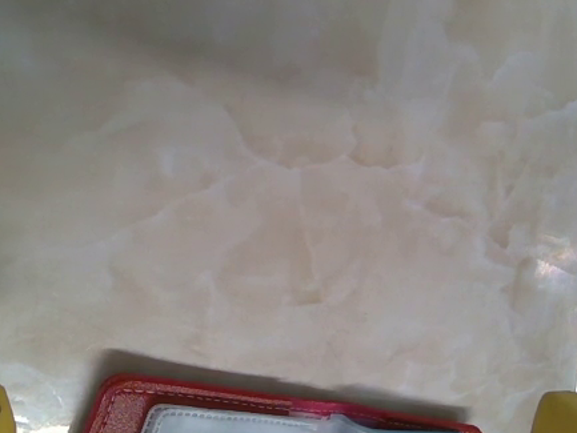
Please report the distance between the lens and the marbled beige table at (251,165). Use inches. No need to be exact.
5 in
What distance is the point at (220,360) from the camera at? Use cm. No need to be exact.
15 cm
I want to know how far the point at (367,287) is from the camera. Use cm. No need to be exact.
17 cm
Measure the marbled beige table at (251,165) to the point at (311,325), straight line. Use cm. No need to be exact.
5 cm
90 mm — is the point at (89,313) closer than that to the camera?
no
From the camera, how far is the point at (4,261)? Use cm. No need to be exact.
11 cm
